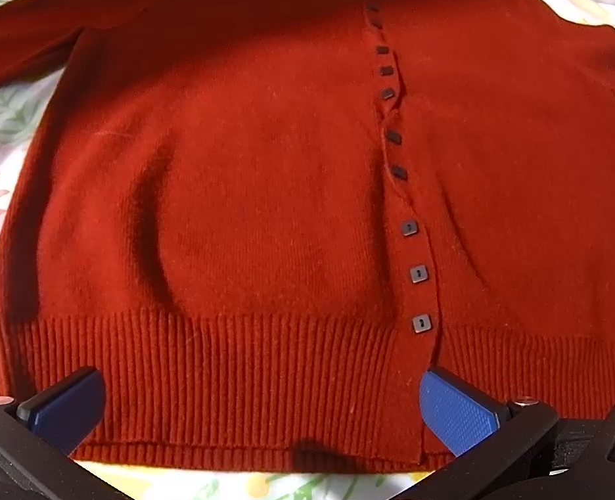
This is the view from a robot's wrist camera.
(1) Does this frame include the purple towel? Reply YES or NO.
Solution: NO.
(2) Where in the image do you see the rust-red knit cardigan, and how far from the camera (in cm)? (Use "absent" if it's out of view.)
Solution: (259, 186), 28.1 centimeters
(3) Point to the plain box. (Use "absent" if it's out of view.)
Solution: absent
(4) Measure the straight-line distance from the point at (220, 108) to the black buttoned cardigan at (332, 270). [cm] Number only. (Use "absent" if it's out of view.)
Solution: absent
